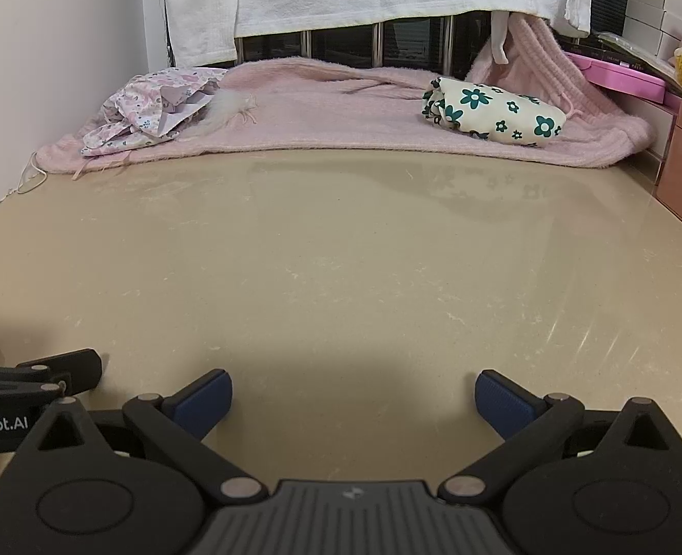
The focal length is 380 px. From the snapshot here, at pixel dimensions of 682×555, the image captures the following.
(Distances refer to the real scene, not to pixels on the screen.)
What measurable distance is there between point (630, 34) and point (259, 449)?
84.3 centimetres

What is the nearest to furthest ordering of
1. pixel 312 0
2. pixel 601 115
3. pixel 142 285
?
1. pixel 142 285
2. pixel 601 115
3. pixel 312 0

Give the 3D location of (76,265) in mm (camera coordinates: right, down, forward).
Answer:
(-209, -11, 254)

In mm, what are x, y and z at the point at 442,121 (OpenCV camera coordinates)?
(122, -192, 438)

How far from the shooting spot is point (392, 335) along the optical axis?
0.653 feet

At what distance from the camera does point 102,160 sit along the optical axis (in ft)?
1.34

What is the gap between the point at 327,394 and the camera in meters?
0.17

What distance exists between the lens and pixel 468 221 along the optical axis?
0.29 m

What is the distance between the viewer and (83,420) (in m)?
0.07

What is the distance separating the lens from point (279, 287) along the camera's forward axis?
23.1cm

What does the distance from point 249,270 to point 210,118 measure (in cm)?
29.6

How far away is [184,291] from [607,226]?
1.138 feet

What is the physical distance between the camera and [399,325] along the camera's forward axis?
20.5 cm

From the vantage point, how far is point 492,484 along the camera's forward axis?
0.185 feet

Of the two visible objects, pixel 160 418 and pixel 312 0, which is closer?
pixel 160 418

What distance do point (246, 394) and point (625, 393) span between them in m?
0.19

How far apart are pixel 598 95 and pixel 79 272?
66.4 cm

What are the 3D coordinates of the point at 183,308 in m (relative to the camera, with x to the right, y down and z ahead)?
(-0.093, 0.018, 0.217)

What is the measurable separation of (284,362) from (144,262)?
5.58 inches

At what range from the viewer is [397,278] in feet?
0.77

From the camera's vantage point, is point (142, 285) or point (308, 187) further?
point (308, 187)

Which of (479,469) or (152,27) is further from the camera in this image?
(152,27)

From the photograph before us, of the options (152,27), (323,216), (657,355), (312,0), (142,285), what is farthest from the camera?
(152,27)
